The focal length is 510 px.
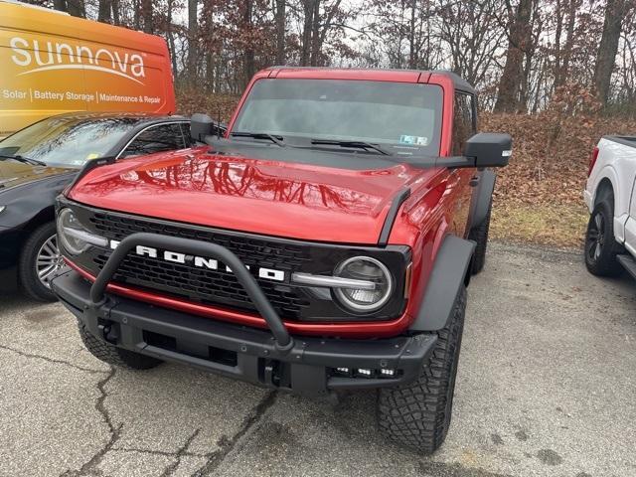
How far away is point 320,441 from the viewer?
2605 mm

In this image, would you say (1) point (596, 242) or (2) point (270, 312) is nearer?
(2) point (270, 312)

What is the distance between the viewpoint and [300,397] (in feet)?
9.71

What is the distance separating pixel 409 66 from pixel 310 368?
60.3 ft

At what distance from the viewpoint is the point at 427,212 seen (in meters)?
2.29

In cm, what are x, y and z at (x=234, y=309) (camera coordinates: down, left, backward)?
(30, 35, -215)

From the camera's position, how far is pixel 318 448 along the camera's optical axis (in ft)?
8.38

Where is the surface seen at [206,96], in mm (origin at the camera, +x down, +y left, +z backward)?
(-4496, 3549, -16281)

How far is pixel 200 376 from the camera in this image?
3137 millimetres

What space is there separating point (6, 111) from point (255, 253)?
561 cm

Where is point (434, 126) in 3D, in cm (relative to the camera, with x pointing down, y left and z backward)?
(-71, -74, -324)

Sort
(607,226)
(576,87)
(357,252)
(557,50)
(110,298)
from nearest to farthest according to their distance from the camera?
1. (357,252)
2. (110,298)
3. (607,226)
4. (576,87)
5. (557,50)

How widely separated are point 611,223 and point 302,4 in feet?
45.6

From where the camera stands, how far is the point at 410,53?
18.8 m

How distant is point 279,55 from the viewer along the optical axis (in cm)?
1600

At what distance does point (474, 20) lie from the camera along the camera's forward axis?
16672 mm

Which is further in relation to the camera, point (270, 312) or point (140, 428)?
point (140, 428)

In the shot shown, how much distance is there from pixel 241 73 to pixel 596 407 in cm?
1573

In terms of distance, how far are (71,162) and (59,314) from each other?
1.45 meters

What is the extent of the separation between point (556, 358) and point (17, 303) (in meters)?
4.15

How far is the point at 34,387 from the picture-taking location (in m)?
2.98

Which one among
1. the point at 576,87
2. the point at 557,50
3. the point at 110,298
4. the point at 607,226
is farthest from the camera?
the point at 557,50
